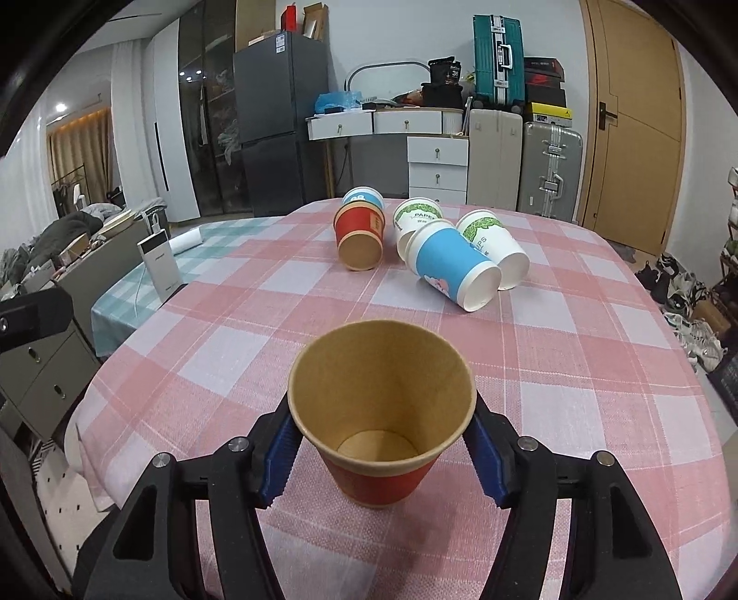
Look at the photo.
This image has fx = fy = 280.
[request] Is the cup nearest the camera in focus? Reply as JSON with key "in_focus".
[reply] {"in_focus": true}
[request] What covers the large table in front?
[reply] It is covered with a pink and white checked tablecloth.
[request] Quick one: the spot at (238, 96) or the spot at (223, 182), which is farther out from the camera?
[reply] The spot at (223, 182)
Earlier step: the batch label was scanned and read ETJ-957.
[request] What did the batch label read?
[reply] The batch label read ETJ-957.
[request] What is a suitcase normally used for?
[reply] It is used for carrying clothes and belongings when travelling.
